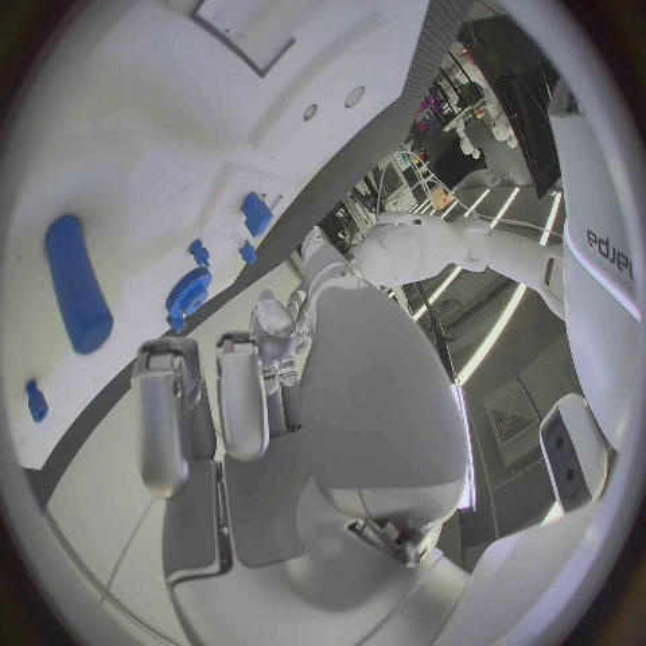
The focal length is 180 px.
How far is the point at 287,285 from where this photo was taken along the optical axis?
4.443ft

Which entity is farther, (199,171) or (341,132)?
(341,132)

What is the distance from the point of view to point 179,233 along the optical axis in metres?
0.106

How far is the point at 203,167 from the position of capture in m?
0.081

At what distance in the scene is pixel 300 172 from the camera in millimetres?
185

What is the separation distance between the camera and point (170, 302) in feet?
0.515

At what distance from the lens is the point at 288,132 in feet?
0.361

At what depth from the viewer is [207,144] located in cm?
7.0

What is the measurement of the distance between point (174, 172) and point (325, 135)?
143mm

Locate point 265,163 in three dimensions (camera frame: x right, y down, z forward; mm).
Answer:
(-42, -105, 125)

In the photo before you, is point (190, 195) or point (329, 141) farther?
point (329, 141)

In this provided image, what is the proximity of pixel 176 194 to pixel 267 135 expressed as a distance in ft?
0.222

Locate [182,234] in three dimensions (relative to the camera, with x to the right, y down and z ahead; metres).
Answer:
(-0.102, -0.054, 0.110)

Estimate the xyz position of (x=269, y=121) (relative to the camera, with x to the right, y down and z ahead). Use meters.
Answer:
(-0.031, -0.105, 0.089)

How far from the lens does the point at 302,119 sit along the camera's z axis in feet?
0.344

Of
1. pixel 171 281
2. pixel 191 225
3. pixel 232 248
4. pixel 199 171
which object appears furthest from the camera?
pixel 232 248

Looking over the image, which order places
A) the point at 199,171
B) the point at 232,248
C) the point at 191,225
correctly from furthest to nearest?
the point at 232,248
the point at 191,225
the point at 199,171

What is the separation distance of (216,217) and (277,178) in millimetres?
70

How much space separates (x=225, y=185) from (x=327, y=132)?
0.110 metres

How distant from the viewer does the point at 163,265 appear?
113mm

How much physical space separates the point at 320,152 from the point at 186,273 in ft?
0.594

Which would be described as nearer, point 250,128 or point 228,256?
point 250,128

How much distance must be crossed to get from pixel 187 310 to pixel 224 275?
0.107 m
